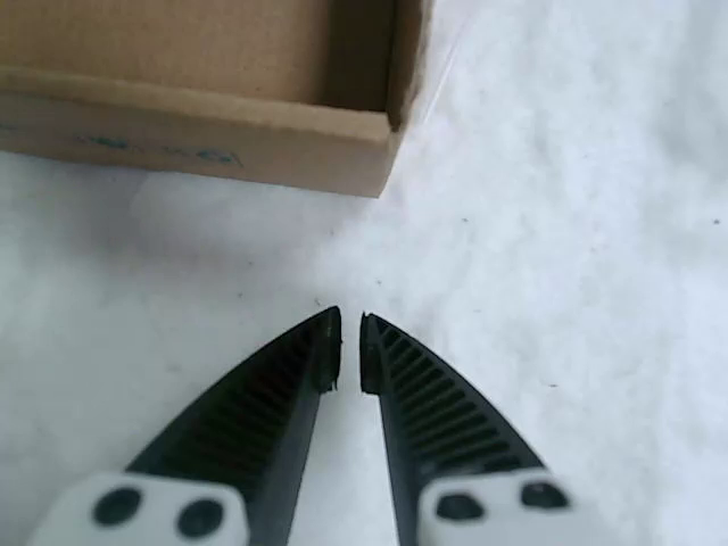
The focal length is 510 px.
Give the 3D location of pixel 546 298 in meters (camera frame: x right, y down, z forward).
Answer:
(0.054, 0.008, 0.163)

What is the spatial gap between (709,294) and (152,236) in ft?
0.586

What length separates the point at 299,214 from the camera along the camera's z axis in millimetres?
165

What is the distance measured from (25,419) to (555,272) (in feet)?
0.562

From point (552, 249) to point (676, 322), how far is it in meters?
0.045

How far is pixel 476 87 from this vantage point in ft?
0.550

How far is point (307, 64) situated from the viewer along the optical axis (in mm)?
165

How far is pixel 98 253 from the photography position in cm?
16.3

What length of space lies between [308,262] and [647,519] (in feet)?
0.436

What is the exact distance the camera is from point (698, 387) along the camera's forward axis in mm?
162

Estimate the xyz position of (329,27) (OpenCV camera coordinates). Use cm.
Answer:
(-1.5, -7.9, 16.6)

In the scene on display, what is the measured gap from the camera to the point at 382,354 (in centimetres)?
12.1

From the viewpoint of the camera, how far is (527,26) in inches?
6.69

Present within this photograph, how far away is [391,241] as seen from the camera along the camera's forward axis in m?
0.165

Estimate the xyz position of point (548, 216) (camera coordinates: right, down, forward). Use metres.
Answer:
(0.056, -0.019, 0.167)

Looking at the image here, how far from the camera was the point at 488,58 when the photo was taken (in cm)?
16.9

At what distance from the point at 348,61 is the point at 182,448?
0.127m

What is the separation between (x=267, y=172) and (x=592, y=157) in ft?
0.344
